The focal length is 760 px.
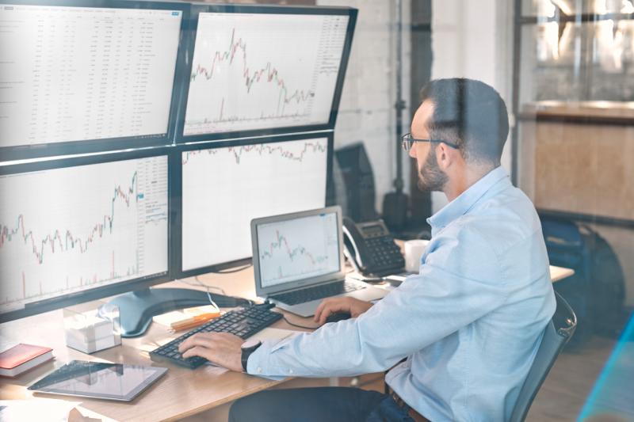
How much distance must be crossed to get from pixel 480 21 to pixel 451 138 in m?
1.31

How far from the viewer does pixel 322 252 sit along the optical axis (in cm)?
219

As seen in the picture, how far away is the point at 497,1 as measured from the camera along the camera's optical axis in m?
2.76

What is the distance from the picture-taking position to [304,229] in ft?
7.04

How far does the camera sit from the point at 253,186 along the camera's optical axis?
212 cm

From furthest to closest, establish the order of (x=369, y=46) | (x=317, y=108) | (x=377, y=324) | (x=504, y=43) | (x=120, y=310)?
(x=369, y=46) > (x=504, y=43) > (x=317, y=108) > (x=120, y=310) > (x=377, y=324)

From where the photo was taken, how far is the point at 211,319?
1872mm

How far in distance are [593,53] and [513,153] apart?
1.51ft

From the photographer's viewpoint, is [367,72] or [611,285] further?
[367,72]

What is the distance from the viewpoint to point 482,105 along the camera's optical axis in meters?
1.70

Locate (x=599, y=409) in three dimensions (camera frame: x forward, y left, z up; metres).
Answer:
(2.43, -0.91, -0.64)

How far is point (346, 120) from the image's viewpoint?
11.0 feet

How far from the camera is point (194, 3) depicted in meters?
1.82

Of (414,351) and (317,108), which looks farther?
(317,108)

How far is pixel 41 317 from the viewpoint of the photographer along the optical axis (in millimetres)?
1687

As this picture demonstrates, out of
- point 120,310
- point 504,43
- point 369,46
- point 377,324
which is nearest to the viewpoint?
point 377,324

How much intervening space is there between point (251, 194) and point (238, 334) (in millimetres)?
489

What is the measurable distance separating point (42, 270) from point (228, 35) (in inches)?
29.4

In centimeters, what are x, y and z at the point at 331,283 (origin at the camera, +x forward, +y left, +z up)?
(219, -4, -21)

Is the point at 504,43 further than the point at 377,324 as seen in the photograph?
Yes

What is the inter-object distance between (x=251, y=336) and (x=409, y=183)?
1753 millimetres

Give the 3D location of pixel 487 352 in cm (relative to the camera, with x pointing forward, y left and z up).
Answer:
(153, -34, -29)

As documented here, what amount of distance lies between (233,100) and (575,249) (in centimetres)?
157
